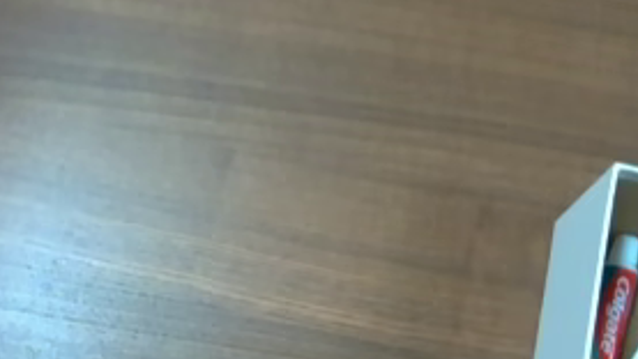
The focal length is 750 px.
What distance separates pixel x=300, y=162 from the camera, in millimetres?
493
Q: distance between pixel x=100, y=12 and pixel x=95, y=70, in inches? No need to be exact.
2
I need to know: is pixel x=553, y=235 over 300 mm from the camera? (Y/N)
Y
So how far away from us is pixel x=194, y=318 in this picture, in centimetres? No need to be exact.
45
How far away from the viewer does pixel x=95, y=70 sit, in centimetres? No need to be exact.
52
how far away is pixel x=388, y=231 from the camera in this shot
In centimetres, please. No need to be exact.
48
